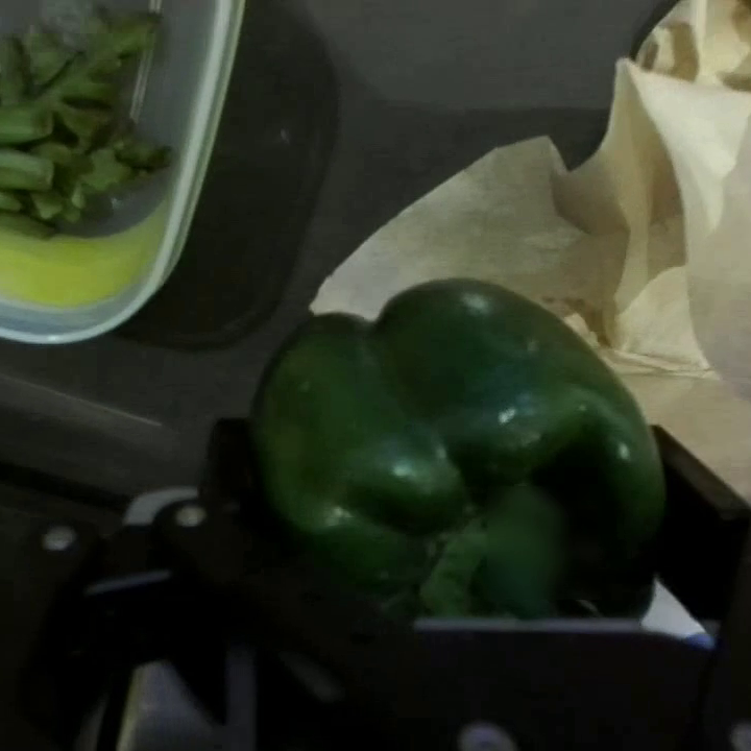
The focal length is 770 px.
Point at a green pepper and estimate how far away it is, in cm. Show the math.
Location: (461, 473)
Opposite edges: (257, 449), (656, 449)
Span in pixels = 656 - 257 = 399 px
True span ~ 6.8 cm
Depth = focal length * true span / span in pixels = 770 * 6.8 / 399 = 13.1 cm
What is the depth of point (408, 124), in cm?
22.9
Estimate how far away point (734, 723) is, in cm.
7.2
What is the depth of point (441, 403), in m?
0.127
